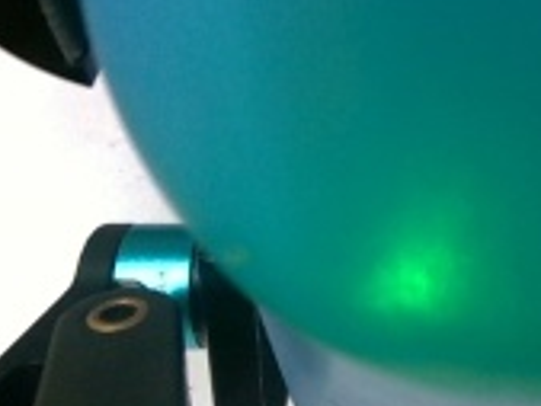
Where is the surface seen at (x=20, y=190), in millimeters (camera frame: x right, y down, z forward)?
(-92, -6, 280)

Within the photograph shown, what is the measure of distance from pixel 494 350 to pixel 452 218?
0.036ft

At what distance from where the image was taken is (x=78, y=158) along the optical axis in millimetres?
284

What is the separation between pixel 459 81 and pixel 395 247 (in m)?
0.013

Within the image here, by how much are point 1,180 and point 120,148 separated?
0.148 ft

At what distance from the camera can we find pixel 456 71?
0.155 feet

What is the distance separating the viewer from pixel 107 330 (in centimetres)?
7.3

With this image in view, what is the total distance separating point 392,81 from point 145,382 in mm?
36

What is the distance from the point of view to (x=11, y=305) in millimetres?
258

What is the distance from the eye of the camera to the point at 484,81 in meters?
0.047

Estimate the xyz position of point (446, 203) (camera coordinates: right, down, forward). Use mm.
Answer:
(13, 0, 50)

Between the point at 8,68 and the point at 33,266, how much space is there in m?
0.096

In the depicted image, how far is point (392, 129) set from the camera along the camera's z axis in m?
0.049

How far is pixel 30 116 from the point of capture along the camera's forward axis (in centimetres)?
29.7

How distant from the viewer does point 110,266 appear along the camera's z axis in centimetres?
9.1

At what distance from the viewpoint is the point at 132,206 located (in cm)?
26.9

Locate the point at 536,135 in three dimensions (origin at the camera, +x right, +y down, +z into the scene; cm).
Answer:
(1.9, -0.5, 4.7)

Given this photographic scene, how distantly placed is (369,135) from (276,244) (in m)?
0.012
